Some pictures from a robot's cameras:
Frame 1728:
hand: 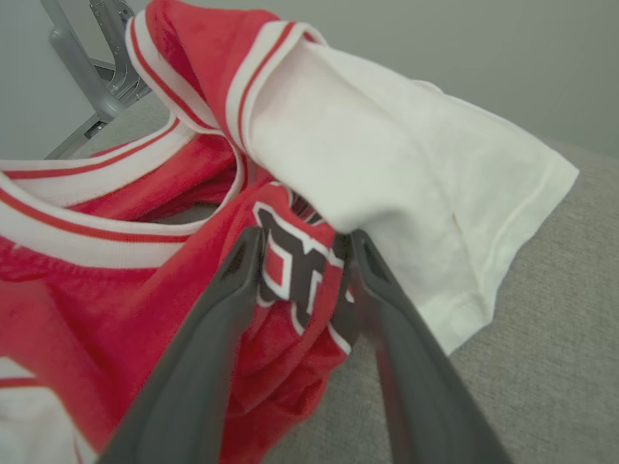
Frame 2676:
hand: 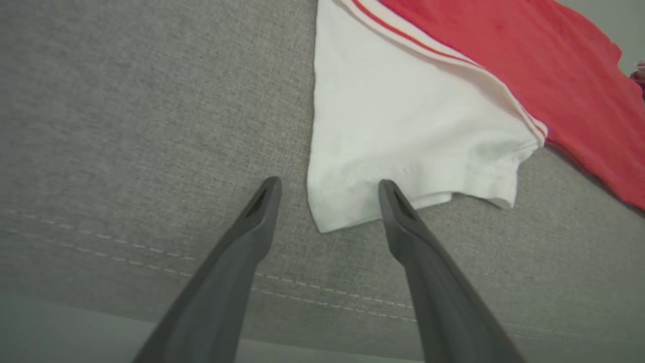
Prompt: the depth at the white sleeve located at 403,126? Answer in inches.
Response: Roughly 4.7 inches

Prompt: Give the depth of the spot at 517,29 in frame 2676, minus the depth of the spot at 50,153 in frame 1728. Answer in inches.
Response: -13.8 inches

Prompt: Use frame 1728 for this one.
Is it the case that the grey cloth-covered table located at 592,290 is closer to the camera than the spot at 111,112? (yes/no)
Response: Yes

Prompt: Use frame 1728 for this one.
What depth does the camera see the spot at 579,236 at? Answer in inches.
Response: Roughly 5.4 inches

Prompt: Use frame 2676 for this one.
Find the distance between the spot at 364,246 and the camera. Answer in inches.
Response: Roughly 4.2 inches

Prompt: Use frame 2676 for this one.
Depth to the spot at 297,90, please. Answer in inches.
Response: Roughly 4.3 inches

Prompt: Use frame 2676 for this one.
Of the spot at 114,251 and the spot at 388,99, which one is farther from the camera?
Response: The spot at 388,99

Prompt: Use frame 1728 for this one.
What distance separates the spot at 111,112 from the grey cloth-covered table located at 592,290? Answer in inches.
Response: Roughly 27.9 inches

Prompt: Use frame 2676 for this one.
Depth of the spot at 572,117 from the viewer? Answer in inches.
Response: Roughly 7.1 inches

